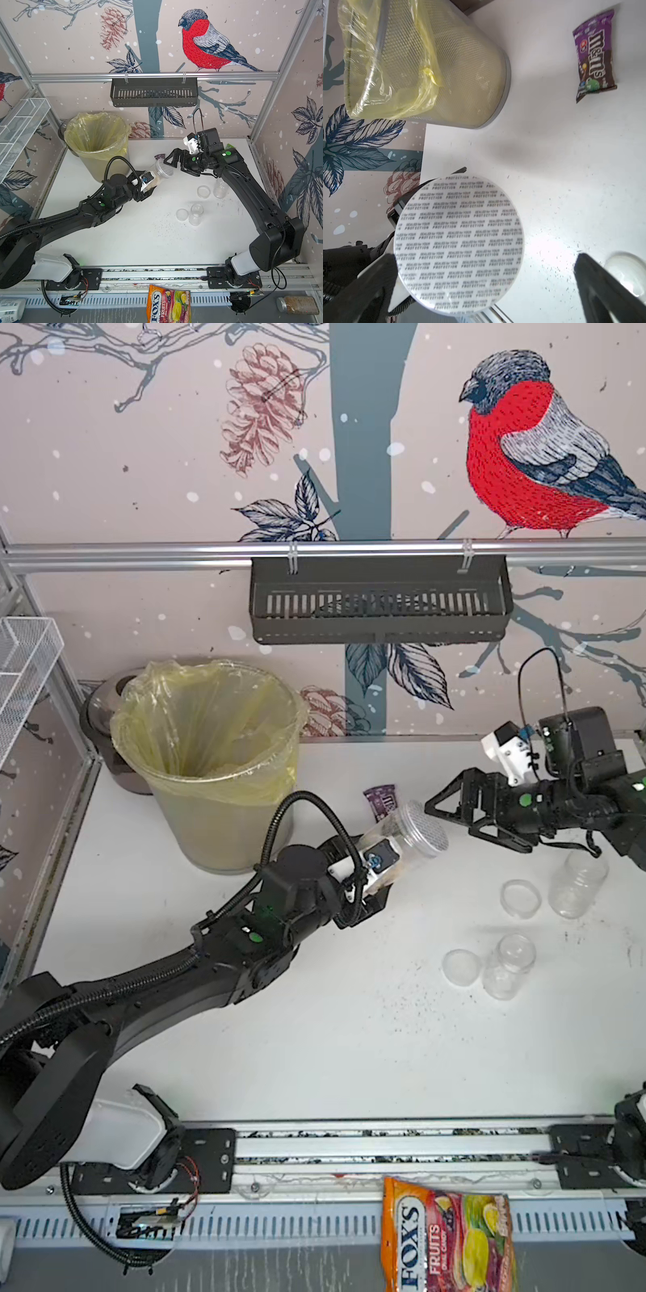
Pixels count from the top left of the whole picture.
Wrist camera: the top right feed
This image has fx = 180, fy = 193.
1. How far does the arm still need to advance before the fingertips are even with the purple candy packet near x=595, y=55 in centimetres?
approximately 26 centimetres
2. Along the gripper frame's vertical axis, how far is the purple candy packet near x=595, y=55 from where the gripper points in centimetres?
10 centimetres up
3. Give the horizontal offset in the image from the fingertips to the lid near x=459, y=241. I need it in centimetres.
2 centimetres left
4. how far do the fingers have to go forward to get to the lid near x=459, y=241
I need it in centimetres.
approximately 2 centimetres
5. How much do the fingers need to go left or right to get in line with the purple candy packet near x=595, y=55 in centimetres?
17 centimetres right
